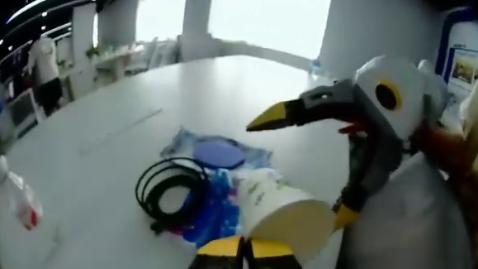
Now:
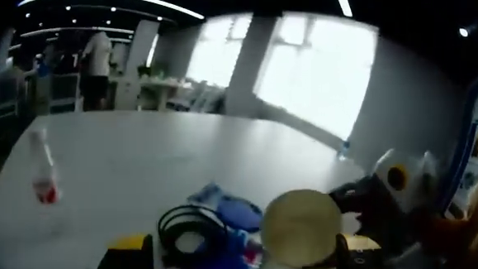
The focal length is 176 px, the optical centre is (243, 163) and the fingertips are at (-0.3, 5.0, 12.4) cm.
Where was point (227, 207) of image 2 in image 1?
[202, 149]
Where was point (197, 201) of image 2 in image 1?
[170, 153]
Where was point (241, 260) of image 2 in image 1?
[230, 202]
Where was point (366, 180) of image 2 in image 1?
[346, 86]
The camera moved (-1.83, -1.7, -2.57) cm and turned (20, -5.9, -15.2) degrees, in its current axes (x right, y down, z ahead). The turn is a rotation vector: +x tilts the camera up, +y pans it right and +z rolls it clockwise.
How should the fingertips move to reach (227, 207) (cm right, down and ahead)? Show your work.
Match in image 1: (202, 149)
Lens distortion: small
With the camera's turn undone = (202, 149) rotated by (-20, 5.9, 15.2) degrees = (217, 202)
Shift in x = 217 - 227 = -10 px
Pixels from centre = 217 - 243 = -26 px
Depth = (focal length * move right - pixels from centre * move ahead) / shift = (176 * (-1.83) - (-26) * (-2.57)) / (-10) = (-322.08 - 66.82) / (-10) = -388.9 / (-10) = 38.9 cm
Right of the camera: about -3.6 cm
Down from the camera: about 10.0 cm
From the fingertips = (right, down, depth) - fingertips = (-3.6, 10.0, 38.9) - (-0.3, 5.0, 12.4) = (-3.3, 5.0, 26.5) cm
Between the fingers? no
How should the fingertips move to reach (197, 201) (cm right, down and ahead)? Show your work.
Match in image 1: (170, 153)
Lens distortion: too large to triangulate
Depth: about 36.3 cm
Right of the camera: about -9.8 cm
Down from the camera: about 8.2 cm
From the fingertips = (right, down, depth) - fingertips = (-9.8, 8.2, 36.3) - (-0.3, 5.0, 12.4) = (-9.5, 3.2, 23.9) cm
Between the fingers? no
